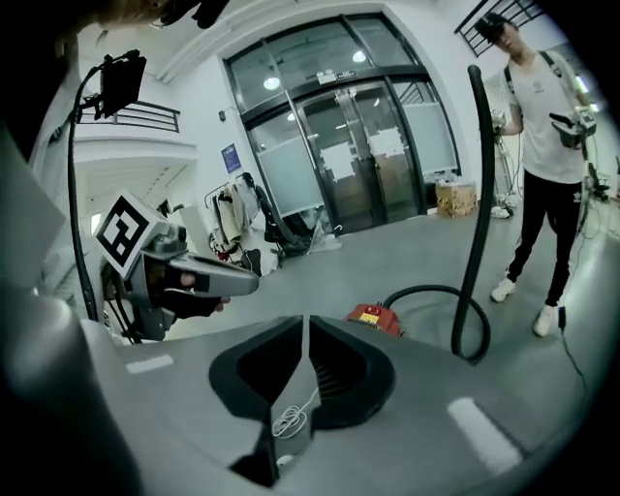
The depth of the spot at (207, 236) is 2.712m.
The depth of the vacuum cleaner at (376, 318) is 0.460m.
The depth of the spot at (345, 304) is 1.132m.
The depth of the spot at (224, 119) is 1.855m.
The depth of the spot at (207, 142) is 2.039m.
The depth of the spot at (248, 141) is 2.210m.
